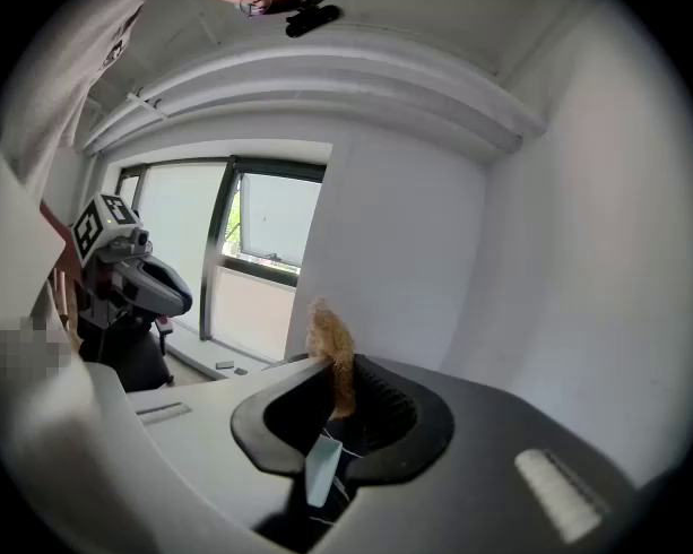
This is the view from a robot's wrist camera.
[INFO] depth of the scrubber near (334, 349): 4.4 in
[INFO] point (257, 261) minus point (344, 288) depth: 12.6 in
[INFO] range to point (248, 192): 51.2 in
[INFO] depth reading for point (344, 131): 36.1 in
[INFO] closest between point (349, 189) and point (279, 291): Point (349, 189)
[INFO] range to point (200, 179): 48.9 in
